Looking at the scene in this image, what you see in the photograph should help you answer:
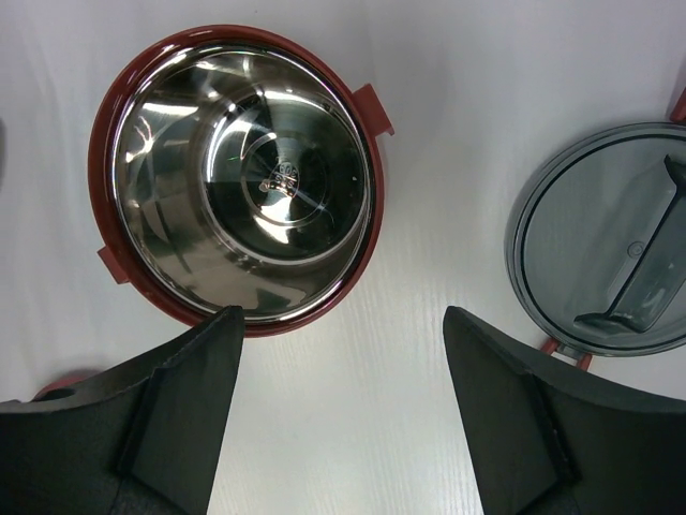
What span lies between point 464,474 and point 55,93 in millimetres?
411

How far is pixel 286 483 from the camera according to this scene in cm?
35.0

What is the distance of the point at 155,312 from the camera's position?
326mm

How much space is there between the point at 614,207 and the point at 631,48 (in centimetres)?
8.9

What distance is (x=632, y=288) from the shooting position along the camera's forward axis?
0.224 m

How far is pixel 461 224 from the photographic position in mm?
274

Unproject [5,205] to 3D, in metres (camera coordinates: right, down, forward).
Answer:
(-0.265, -0.044, 0.322)

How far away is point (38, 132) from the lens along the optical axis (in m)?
0.302

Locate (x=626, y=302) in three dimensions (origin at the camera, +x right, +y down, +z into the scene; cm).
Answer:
(15.3, 2.2, 22.8)

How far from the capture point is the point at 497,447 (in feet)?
0.322

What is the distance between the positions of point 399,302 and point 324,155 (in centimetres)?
11.2

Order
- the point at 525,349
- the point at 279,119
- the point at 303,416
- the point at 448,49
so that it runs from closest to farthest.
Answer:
the point at 525,349 → the point at 448,49 → the point at 279,119 → the point at 303,416

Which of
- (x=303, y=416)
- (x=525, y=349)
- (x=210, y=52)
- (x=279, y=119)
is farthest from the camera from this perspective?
(x=303, y=416)

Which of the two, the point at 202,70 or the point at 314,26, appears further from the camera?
the point at 314,26

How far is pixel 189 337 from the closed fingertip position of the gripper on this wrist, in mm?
55

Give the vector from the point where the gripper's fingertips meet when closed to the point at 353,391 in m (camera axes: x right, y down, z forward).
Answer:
(0.006, 0.078, 0.169)

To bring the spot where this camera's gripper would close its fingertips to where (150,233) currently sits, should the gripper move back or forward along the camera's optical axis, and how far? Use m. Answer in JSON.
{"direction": "forward", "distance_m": 0.081}

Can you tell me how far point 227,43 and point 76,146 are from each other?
18.5 centimetres

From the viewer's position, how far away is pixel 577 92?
244 millimetres

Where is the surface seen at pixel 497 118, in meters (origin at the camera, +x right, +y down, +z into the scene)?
(0.092, -0.087, 0.255)

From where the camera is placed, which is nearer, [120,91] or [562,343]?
[120,91]

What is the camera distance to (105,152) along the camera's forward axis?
8.05 inches

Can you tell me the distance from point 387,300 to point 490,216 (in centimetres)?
8.9

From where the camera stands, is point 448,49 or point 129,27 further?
point 129,27

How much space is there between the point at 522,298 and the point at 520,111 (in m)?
0.116

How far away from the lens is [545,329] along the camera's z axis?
0.273 metres

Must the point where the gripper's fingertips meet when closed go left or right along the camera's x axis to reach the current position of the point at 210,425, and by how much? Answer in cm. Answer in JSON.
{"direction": "left", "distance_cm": 3.6}
